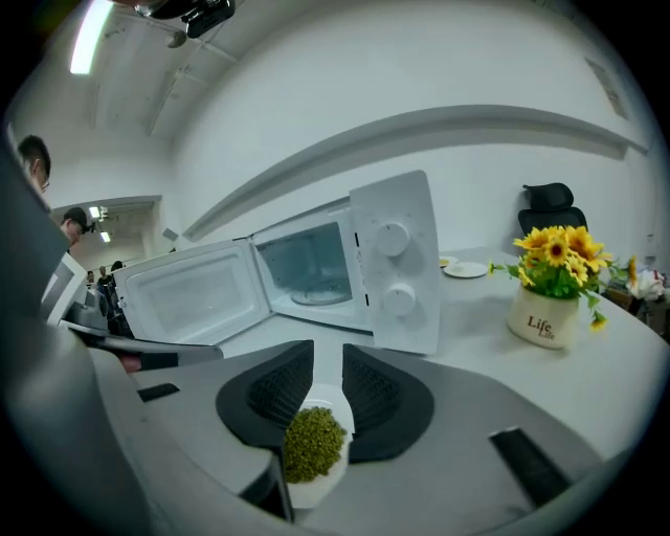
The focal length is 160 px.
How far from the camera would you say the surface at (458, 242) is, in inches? 29.1 inches.
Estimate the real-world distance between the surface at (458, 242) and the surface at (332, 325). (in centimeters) 84.6 centimeters.
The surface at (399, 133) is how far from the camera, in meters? 0.697 meters.
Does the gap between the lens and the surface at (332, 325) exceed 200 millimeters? Yes.
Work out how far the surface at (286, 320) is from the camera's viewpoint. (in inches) 16.8 inches.
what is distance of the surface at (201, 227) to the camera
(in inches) 67.2 inches.
